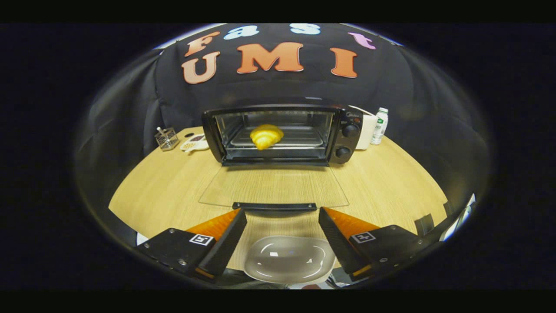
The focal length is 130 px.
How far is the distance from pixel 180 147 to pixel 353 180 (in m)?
0.68

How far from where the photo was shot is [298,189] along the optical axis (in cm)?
26.5

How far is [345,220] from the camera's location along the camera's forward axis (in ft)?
0.30

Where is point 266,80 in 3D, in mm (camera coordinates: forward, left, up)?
(616, -5, 542)

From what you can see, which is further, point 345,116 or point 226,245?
point 345,116

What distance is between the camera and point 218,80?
63.9 centimetres

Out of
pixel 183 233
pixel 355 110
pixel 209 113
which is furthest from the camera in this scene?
pixel 209 113

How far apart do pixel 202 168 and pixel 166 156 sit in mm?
284

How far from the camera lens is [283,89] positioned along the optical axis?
63.3 cm

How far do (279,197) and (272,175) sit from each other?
72 millimetres

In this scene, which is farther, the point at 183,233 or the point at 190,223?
the point at 190,223

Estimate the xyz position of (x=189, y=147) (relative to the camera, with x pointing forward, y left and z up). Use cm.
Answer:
(44.0, 33.5, 7.9)

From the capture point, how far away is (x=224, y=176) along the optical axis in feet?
1.02

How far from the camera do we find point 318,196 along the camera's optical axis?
0.793 ft

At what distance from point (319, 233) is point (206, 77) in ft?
3.50

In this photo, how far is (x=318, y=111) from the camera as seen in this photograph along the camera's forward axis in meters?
0.22

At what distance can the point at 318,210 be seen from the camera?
21.4cm

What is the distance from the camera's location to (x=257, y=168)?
333 mm

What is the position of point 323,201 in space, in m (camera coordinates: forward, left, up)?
(0.227, -0.123, -0.078)

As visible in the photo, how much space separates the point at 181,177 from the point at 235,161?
0.19 m

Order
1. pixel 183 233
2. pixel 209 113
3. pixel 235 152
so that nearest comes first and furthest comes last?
pixel 183 233 < pixel 209 113 < pixel 235 152

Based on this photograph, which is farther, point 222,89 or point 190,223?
point 222,89

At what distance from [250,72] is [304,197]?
2.578ft
